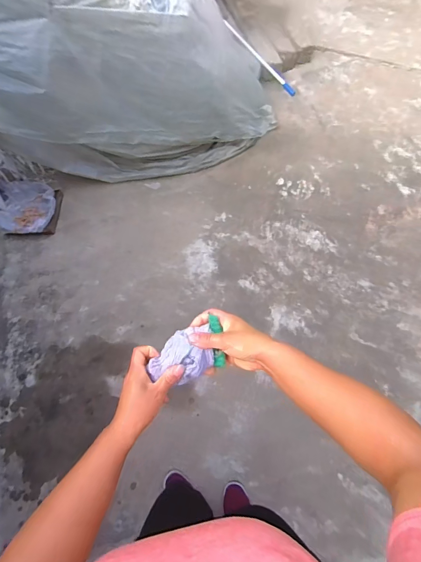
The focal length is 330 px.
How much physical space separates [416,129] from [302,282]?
1.32 m

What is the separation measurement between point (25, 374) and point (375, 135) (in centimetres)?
230.7

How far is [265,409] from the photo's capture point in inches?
53.80

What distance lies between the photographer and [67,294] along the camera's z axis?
1.65m

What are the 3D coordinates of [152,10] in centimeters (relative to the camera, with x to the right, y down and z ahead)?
(-24.3, -113.3, 137.1)

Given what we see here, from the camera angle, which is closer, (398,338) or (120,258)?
(398,338)

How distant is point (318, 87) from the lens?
83.57 inches

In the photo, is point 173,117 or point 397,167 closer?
point 173,117

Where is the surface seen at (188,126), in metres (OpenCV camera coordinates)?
(-0.115, -0.826, 1.747)

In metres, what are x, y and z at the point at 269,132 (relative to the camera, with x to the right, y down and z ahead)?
(0.363, -0.909, 2.002)

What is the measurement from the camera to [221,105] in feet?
5.70

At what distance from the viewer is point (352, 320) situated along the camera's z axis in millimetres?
1485

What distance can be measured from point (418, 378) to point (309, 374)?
1.27m

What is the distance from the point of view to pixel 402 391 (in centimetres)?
140.5

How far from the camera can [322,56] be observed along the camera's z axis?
7.459 ft

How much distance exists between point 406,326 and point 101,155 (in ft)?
5.70

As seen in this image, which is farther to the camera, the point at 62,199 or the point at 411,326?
the point at 62,199

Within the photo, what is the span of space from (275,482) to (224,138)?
1.70 meters

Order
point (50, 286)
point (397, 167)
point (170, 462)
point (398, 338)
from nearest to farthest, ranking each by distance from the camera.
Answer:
point (170, 462), point (398, 338), point (50, 286), point (397, 167)

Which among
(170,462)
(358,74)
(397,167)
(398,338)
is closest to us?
(170,462)

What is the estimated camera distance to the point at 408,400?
137.0 cm

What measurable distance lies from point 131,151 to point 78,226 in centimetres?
49.7

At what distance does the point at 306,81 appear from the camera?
2.13m
